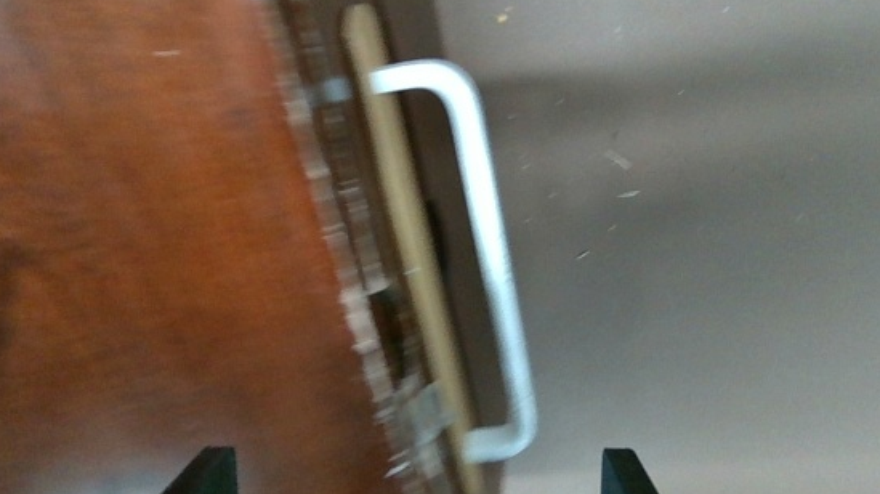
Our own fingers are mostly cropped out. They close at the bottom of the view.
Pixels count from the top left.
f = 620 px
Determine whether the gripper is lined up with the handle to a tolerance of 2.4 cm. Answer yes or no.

No.

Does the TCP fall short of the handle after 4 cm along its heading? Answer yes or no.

Yes.

